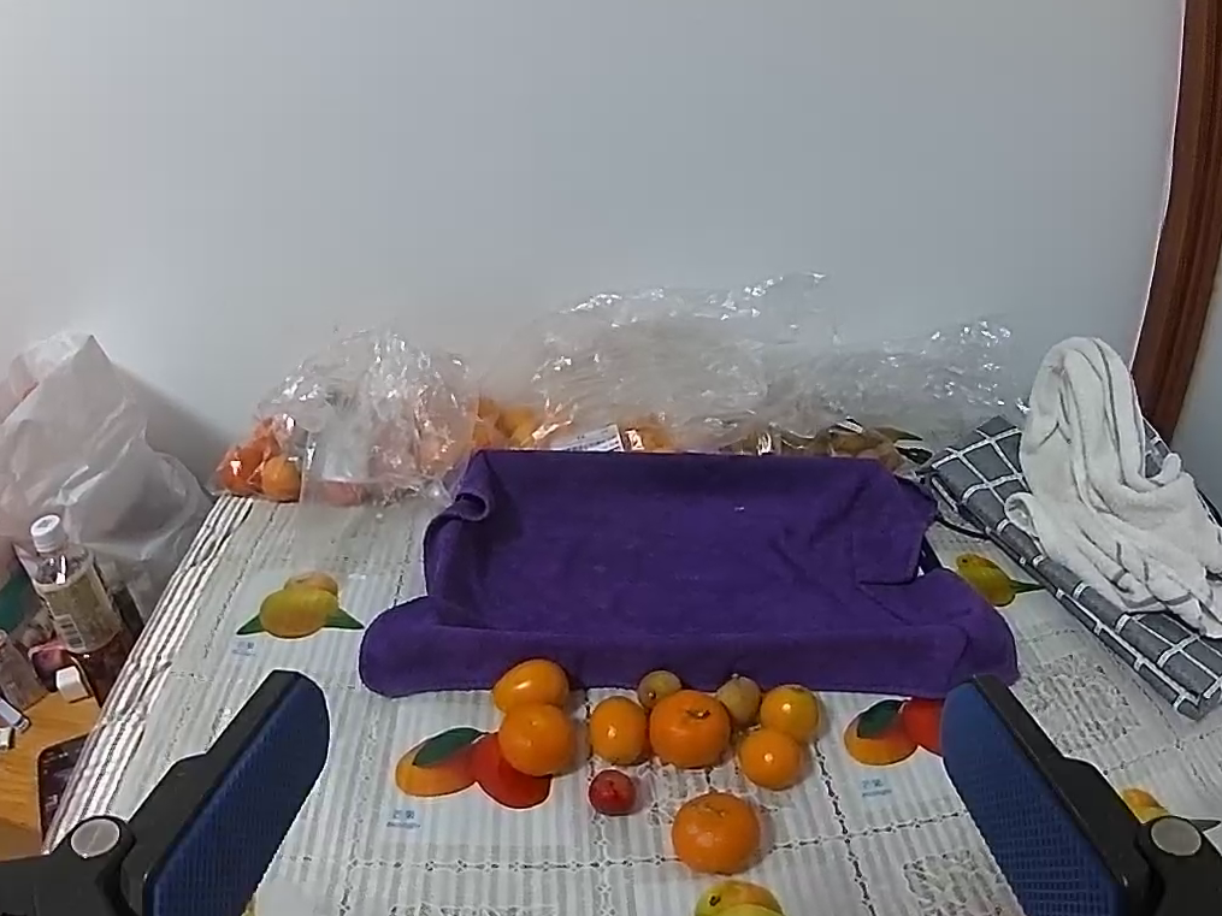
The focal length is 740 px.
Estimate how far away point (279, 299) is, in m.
0.620
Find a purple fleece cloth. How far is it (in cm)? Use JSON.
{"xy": [704, 568], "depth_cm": 51.0}
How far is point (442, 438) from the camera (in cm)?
56.5
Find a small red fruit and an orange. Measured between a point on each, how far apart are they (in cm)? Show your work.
Small red fruit: pixel (611, 791), depth ≈ 33.6 cm
Orange: pixel (691, 732), depth ≈ 35.6 cm
Offset in the image plane ≈ 4.7 cm
Depth offset = 35.6 - 33.6 = 2.0 cm
Distance = sqrt(offset in the image plane^2 + depth offset^2) = sqrt(4.7^2 + 2.0^2) = 5.1 cm
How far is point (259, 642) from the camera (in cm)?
42.5
